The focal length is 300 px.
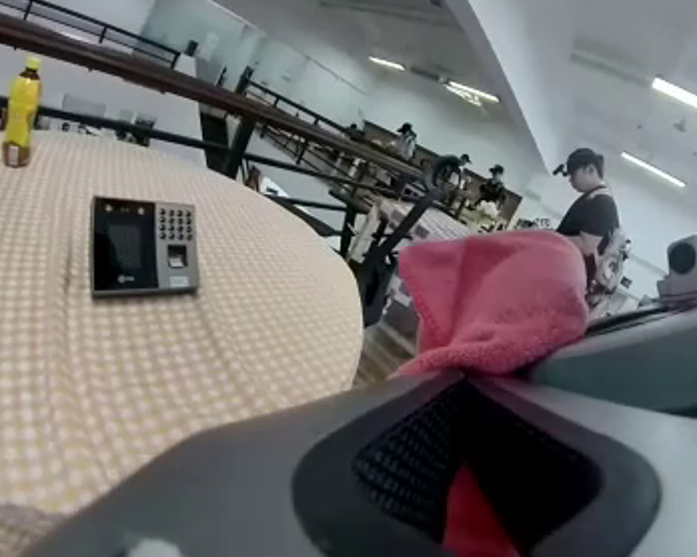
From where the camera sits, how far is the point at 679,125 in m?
1.756

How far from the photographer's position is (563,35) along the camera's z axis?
2327 millimetres

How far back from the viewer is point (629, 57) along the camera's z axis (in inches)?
79.66

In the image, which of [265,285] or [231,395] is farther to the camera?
[265,285]

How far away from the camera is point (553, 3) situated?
1823mm

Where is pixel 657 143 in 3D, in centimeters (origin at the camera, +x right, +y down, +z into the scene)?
(555.3, -240.8, 320.9)

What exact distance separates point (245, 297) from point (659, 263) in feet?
23.324

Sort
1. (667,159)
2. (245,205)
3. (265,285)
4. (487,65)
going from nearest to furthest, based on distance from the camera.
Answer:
1. (265,285)
2. (245,205)
3. (487,65)
4. (667,159)

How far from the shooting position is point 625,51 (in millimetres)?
1984

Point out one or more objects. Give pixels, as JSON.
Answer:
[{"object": "pink cloth", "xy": [493, 301]}]

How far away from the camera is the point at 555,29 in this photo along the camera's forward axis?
2.167 m

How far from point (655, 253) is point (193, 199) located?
7.158 m

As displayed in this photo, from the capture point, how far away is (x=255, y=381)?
42.3cm

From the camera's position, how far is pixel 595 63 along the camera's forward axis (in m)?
2.586

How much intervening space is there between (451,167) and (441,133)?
18.381 feet

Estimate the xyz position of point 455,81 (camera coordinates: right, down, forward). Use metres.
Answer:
(2.081, -4.320, 5.417)

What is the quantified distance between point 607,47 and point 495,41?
232.4 centimetres

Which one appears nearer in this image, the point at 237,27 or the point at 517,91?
the point at 517,91
